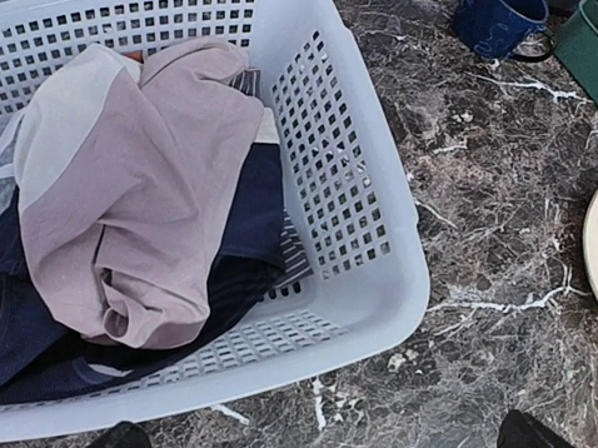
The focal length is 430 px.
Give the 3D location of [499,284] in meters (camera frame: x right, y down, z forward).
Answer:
(0.185, 0.056, 0.364)

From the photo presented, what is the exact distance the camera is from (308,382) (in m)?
0.302

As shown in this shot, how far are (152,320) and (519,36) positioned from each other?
1.483ft

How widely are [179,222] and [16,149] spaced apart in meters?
0.116

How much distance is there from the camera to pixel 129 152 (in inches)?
9.09

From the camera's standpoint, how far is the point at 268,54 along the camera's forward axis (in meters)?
0.321

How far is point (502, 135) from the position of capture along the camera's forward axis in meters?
0.417

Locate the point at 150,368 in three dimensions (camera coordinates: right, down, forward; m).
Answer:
(-0.080, 0.077, 0.212)

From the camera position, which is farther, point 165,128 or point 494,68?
point 494,68

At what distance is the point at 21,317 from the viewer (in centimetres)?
19.7

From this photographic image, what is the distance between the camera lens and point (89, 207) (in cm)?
21.7

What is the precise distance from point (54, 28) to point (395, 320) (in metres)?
0.291

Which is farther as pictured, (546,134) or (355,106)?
(546,134)

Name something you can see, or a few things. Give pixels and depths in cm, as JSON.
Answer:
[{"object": "marble table", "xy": [491, 394], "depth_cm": 33.0}, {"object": "blue mug", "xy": [499, 8], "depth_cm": 37.3}, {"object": "pale pink garment", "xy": [140, 207], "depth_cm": 22.9}, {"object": "white basket", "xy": [352, 233], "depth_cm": 27.6}]

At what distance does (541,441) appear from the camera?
7.2 centimetres

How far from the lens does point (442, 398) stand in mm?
320

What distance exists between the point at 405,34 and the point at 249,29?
203 millimetres

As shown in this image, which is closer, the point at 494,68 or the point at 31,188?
the point at 31,188
